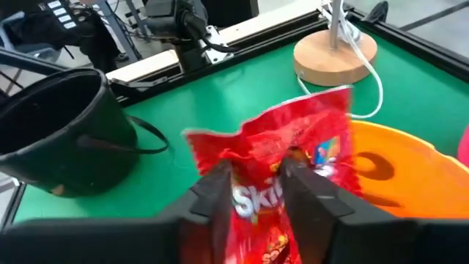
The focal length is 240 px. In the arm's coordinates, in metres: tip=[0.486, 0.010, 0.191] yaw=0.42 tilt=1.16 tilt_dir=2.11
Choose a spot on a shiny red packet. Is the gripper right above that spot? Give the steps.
Shiny red packet: at (268, 151)
Where the gripper would land: (256, 171)
Offset right in the image: about 0.007 m
Offset up in the image: about 0.004 m
Image right, in the arm's axes = (cos(yaw), sin(yaw)) = (cos(0.42), sin(0.42)) = (0.913, 0.408)
Image up, in the arm's axes = (-sin(yaw), cos(yaw)) = (-0.408, 0.913)
Move = offset right * image right + offset up * image up = 0.007 * (0.913, 0.408) + 0.004 * (-0.408, 0.913) = (0.005, 0.007) m
Target = tip + move = (0.486, 0.010) + (0.005, 0.007) = (0.491, 0.017) m
Length of the move = sqrt(0.005^2 + 0.007^2) = 0.009 m
Lined up (within 0.02 m)? 0.009 < 0.02, so yes
